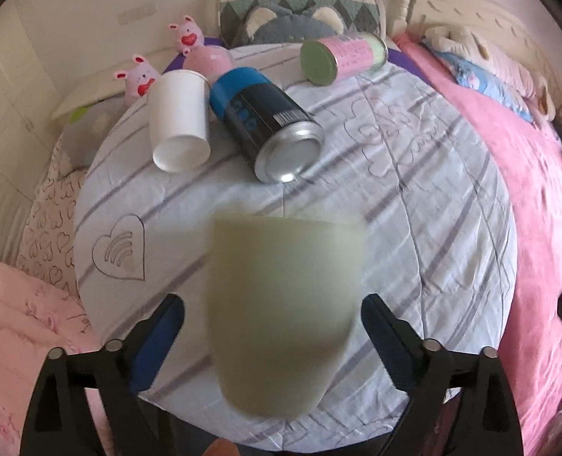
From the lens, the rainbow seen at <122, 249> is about 16.8 cm away.
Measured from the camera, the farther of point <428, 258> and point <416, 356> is point <428, 258>.
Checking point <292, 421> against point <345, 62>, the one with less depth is point <292, 421>.
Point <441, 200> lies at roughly 18.8 cm from the camera.
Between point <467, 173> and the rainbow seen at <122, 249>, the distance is 36.3 cm.
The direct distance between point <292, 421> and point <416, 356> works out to 11.1 cm.
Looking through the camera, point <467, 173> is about 20.4 cm away.
